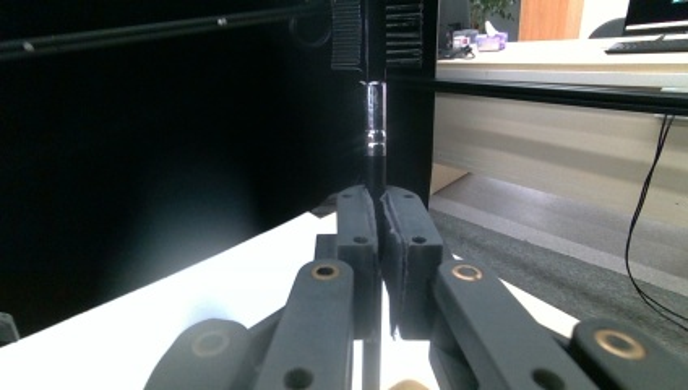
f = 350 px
Is the spot at pixel <581, 311> less than 0.48 m from the camera? Write 1 for yes and 0 for no.
Answer:
0
Is the spot at pixel <210, 129> less than 0.6 m from the camera? Write 1 for yes and 0 for no.
Answer:
0
Is the spot at pixel <646, 36> less than 2 m from the camera? Write 1 for yes and 0 for no.
Answer:
1
Is the spot at pixel <549, 293> less than 3 m from the camera? Write 1 for yes and 0 for no.
Answer:
1
Is the spot at pixel <427, 242> less than 0.046 m from the camera? Write 1 for yes and 0 for no.
Answer:
0
Is the spot at pixel <515, 264> less than 0.6 m from the camera? Write 1 for yes and 0 for no.
Answer:
0
Give the depth of the spot at pixel <482, 241> relative to the camera. Round it. Reply in plain English.
Answer:
The depth is 1.5 m.
How far do you reckon the spot at pixel <646, 36> is from the spot at pixel <482, 241>? Round it. Reply in plain English.
Answer:
0.9 m
